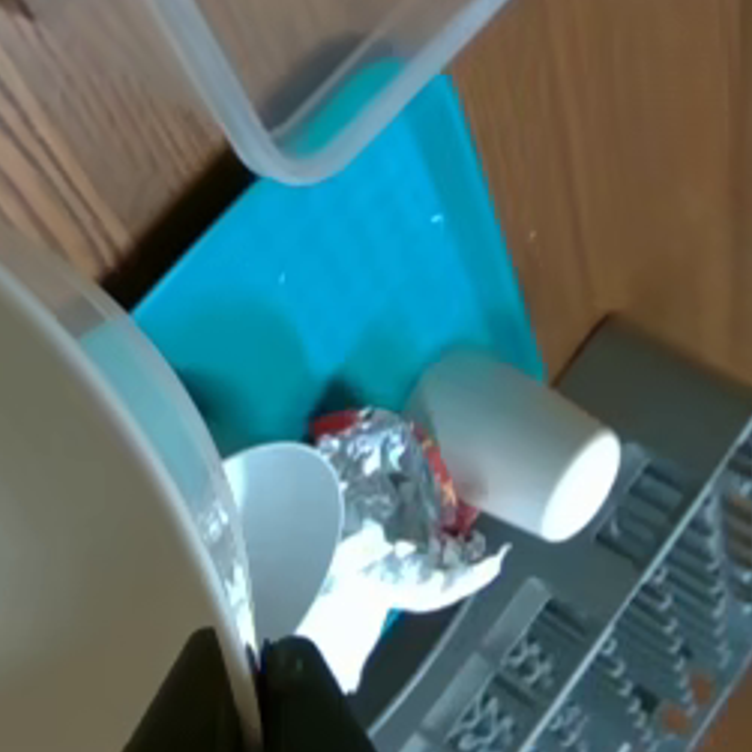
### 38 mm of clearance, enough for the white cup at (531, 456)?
Nope

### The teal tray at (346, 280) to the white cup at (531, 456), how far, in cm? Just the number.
11.9

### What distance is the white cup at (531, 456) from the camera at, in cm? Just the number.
42.7

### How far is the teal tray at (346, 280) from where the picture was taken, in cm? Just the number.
39.2

